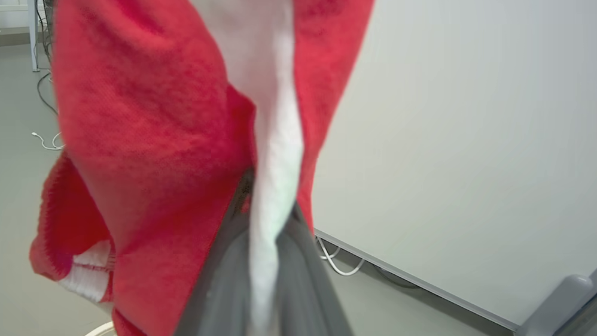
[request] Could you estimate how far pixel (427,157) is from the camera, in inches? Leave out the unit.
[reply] 22.3
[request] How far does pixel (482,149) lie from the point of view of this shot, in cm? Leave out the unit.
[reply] 52.3
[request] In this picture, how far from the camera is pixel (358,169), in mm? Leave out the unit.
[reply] 634
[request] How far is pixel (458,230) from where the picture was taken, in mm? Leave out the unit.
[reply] 598
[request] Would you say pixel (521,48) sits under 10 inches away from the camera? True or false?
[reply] False.
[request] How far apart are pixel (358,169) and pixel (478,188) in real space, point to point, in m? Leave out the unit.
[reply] 0.215
